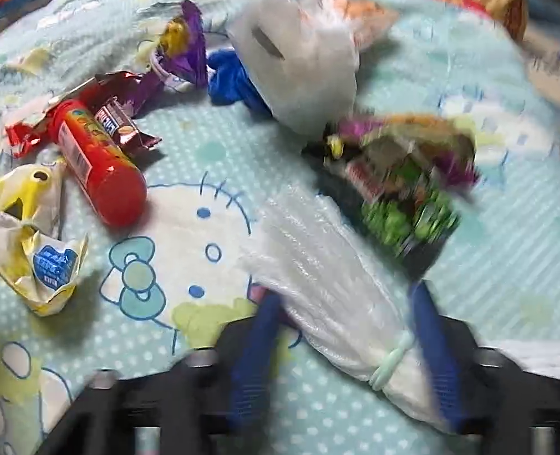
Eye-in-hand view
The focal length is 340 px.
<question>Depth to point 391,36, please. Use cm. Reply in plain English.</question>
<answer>In camera coordinates, point 391,36 has a depth of 25.4 cm.</answer>
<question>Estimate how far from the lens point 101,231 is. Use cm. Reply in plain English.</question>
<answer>Measured from the camera, point 101,231 is 15.2 cm away.</answer>
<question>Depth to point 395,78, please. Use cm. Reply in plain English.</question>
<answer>Seen from the camera, point 395,78 lies at a depth of 22.6 cm.</answer>
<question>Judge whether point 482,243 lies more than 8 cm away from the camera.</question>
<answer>Yes</answer>
